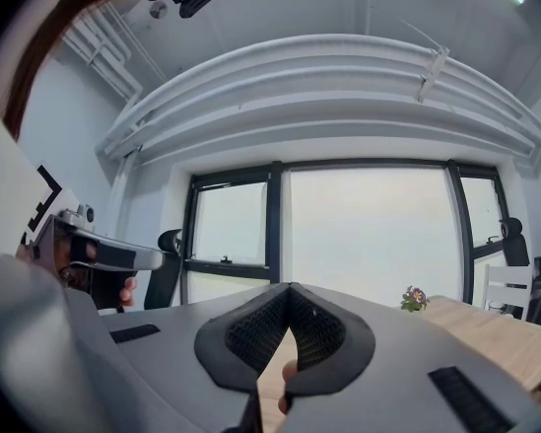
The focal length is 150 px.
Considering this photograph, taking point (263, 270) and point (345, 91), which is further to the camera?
point (263, 270)

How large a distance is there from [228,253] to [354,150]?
1319 millimetres

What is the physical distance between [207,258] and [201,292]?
0.321 m

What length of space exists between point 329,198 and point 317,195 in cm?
9.7

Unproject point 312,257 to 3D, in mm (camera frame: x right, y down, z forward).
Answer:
(314, 315, 1068)

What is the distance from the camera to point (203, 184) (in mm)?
1420

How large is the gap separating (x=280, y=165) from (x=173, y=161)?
3.291ft

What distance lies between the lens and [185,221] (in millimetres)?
1356

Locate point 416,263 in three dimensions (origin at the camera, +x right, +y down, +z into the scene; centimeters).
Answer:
(108.3, 37.6, 78.4)

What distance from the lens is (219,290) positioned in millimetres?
1213

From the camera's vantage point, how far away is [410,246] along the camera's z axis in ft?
2.707

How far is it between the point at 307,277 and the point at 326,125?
110.7 centimetres

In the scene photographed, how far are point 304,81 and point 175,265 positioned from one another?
4.252ft

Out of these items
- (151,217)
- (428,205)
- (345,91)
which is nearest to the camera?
(345,91)

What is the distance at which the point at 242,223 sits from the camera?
1.260 m

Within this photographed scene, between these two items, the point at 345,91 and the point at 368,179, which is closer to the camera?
the point at 345,91

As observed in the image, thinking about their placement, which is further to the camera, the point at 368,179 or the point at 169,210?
the point at 169,210

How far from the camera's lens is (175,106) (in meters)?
0.837

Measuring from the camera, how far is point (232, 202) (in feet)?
4.334

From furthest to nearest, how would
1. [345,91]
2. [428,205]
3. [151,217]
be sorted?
[151,217], [428,205], [345,91]

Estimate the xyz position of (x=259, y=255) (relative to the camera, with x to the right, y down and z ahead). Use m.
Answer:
(-0.089, 0.316, 1.177)

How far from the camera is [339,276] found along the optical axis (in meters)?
0.978

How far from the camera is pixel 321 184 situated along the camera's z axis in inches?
44.70
